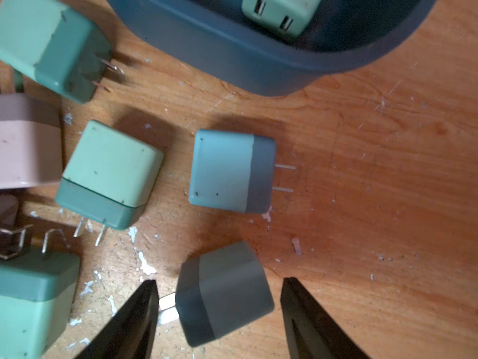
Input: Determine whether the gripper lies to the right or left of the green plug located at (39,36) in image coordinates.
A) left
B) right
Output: B
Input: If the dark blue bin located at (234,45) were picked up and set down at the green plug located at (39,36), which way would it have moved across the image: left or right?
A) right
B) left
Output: B
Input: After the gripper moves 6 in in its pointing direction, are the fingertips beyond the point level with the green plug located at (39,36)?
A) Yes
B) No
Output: A
